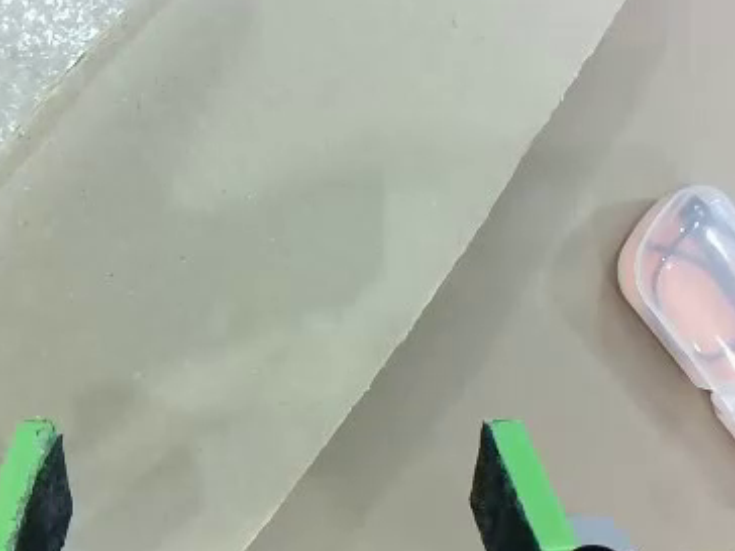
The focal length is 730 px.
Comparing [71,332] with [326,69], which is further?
[326,69]

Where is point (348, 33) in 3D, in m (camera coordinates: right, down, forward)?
(-0.004, -0.061, 0.177)

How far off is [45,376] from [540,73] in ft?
0.606

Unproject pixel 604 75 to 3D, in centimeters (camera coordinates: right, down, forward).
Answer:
(10.3, -8.5, 29.6)

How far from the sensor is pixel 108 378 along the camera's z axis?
6.30 inches

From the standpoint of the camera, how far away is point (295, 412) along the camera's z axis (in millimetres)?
209

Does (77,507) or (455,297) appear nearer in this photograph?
(77,507)

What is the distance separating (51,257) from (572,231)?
20.7cm

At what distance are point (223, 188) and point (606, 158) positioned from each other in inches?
7.33

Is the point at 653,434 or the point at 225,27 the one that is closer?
the point at 225,27

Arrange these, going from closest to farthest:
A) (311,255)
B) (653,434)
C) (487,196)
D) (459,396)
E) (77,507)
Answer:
(77,507)
(311,255)
(487,196)
(459,396)
(653,434)

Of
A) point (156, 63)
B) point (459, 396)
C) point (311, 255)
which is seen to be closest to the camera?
point (156, 63)

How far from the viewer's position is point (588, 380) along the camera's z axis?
0.283 metres

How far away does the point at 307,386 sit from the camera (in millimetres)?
209

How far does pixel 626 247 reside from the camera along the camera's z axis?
0.289 meters

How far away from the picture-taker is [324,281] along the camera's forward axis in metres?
0.200

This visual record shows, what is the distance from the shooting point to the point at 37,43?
21.9 cm

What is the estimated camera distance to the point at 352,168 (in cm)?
19.3

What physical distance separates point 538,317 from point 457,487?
0.235 feet

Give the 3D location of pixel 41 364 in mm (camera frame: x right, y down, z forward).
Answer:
(-70, 20, 146)

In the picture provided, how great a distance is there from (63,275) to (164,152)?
0.112 feet

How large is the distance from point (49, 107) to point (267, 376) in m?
0.094

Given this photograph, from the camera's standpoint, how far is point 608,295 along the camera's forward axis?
28.9 cm
